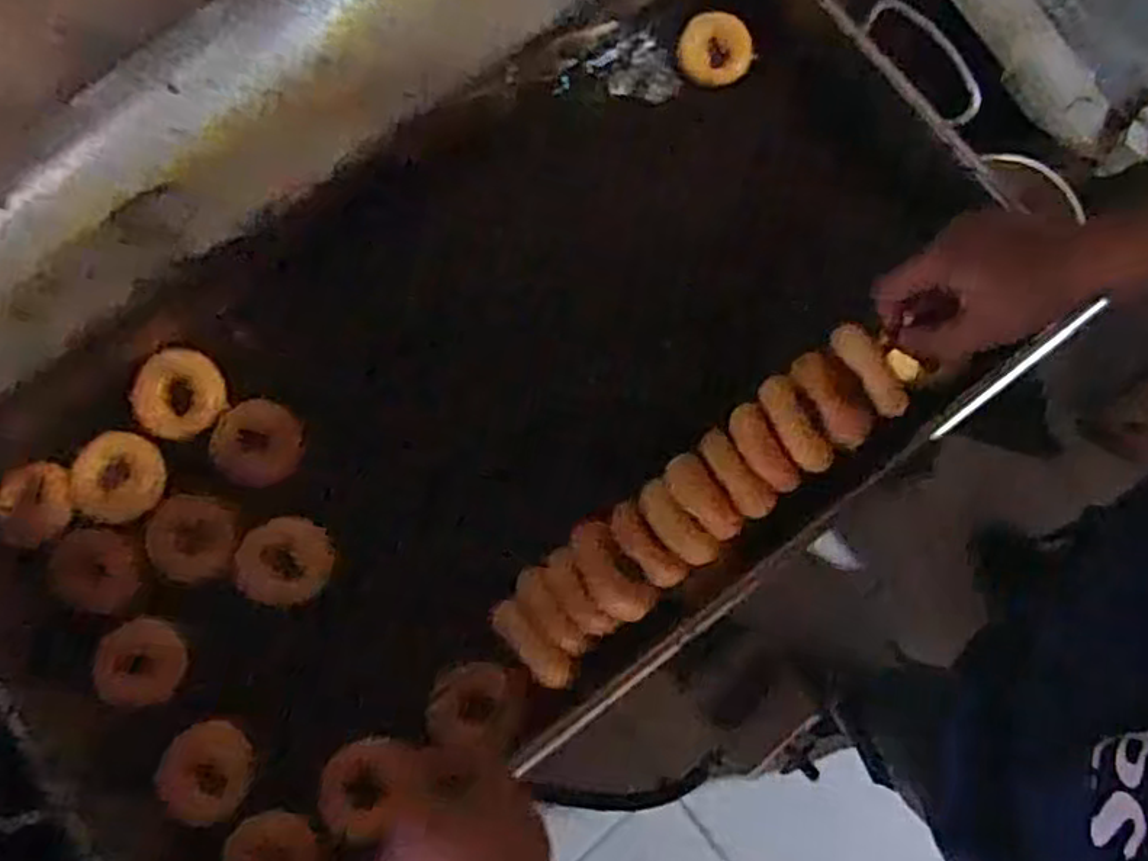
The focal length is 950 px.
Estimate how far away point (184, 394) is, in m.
0.81
